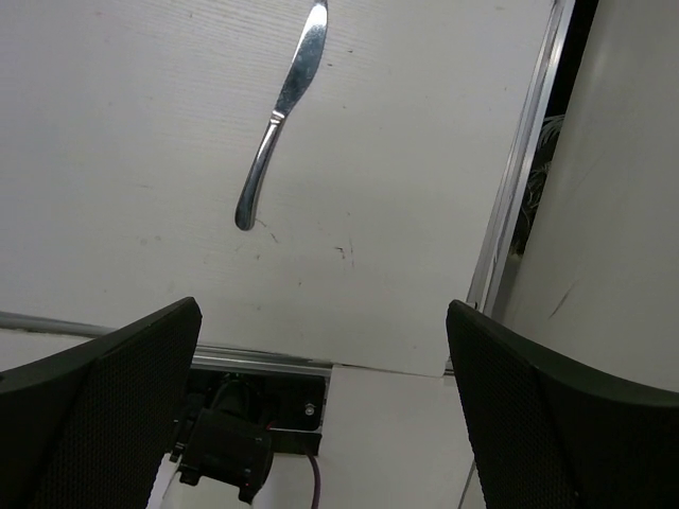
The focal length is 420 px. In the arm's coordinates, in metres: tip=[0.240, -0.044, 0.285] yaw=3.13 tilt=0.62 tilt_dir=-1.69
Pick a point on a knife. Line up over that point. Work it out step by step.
Knife: at (312, 41)
Spot straight below the gripper: (313, 203)
Offset right in the image ≈ 0.000 m
Offset up in the image ≈ 0.146 m
Image right, in the arm's axes = (cos(yaw), sin(yaw)) = (cos(3.13), sin(3.13)) = (-1.000, 0.012)
Image up, in the arm's axes = (-sin(yaw), cos(yaw)) = (-0.012, -1.000)
Move = offset right * image right + offset up * image up = 0.000 * (-1.000, 0.012) + 0.146 * (-0.012, -1.000) = (-0.002, -0.146) m
New position = tip + move = (0.240, -0.044) + (-0.002, -0.146) = (0.238, -0.190) m
Distance to move = sqrt((-0.002)^2 + (-0.146)^2) = 0.146 m
Already lined up (within 0.02 m)? 0.146 >= 0.02, so no
